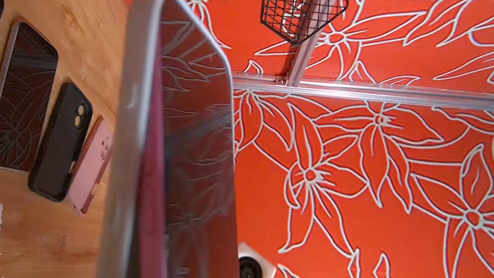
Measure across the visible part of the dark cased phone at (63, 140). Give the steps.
Real size ≈ 15.2 cm
Edge pixels: (43, 196), (81, 92)
Size in pixels = √((81 − 43)² + (196 − 92)²) = 111 px
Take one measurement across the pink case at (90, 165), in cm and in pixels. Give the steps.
Real size ≈ 16.0 cm
Edge pixels: (73, 207), (108, 125)
Size in pixels = √((108 − 73)² + (207 − 125)²) = 89 px
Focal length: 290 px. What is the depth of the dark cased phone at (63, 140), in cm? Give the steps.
Distance = focal length × real size / size in pixels = 290 × 15.2 / 111 = 39.7 cm
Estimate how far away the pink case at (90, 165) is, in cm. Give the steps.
Distance = focal length × real size / size in pixels = 290 × 16.0 / 89 = 52.1 cm
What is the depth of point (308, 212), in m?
0.73
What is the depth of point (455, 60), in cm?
65.9
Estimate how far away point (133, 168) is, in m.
0.07
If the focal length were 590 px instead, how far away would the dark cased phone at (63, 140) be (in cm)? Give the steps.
Distance = focal length × real size / size in pixels = 590 × 15.2 / 111 = 80.8 cm
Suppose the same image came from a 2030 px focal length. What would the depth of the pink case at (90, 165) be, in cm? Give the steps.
Distance = focal length × real size / size in pixels = 2030 × 16.0 / 89 = 364.9 cm
